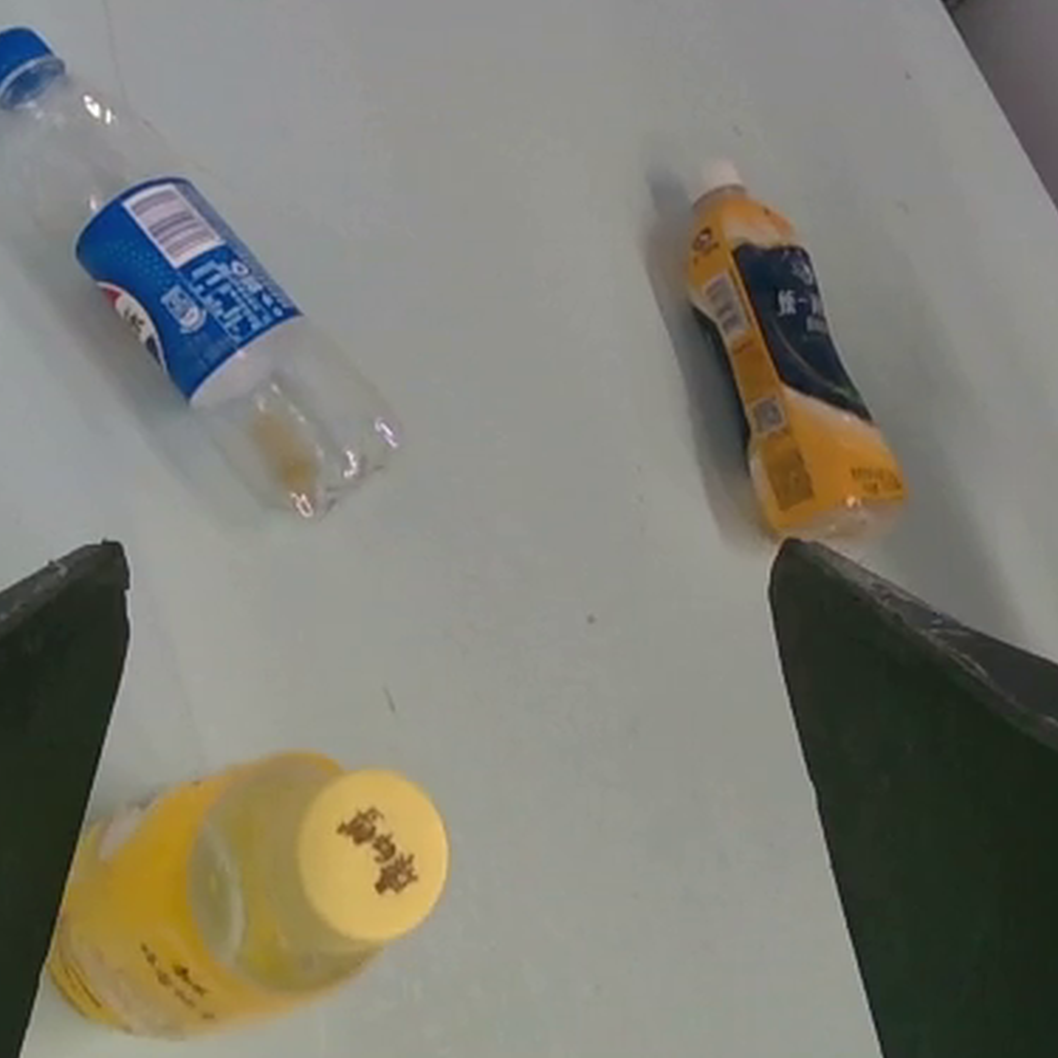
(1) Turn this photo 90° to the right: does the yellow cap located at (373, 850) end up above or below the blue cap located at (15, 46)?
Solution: Below
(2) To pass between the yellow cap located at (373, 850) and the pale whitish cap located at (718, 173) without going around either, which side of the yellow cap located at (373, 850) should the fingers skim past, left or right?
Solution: Right
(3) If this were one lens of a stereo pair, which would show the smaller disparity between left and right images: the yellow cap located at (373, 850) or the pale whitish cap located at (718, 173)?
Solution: The pale whitish cap
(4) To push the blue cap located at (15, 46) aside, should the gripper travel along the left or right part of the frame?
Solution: Left
